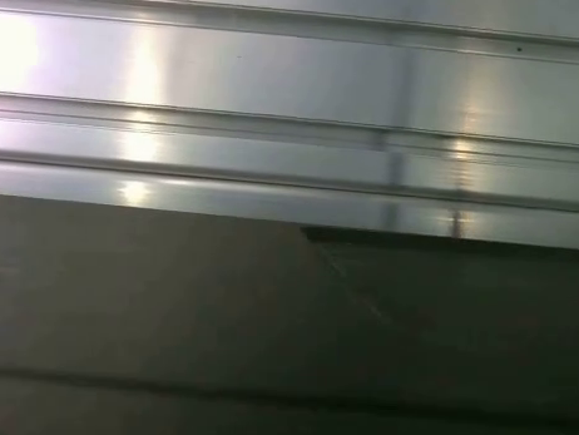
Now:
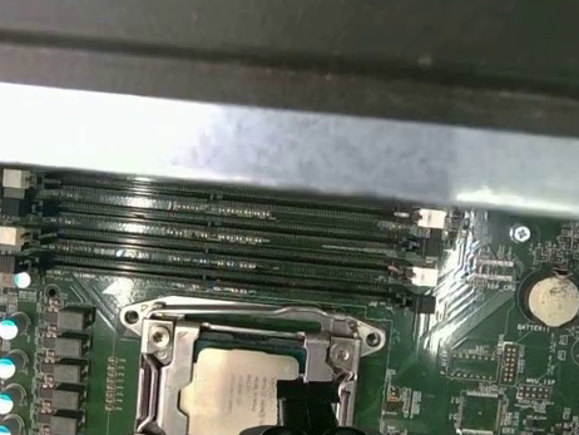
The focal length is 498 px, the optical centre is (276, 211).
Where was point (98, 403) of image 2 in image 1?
out of view
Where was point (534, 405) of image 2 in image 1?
out of view
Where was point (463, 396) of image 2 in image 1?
out of view
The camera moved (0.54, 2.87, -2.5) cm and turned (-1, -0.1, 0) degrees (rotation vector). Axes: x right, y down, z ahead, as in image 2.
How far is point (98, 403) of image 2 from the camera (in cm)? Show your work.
Same point in image 1: out of view, so can't triangulate
Depth ≈ 19.7 cm
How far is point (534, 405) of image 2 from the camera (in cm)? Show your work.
Same point in image 1: out of view, so can't triangulate
Depth ≈ 19.7 cm
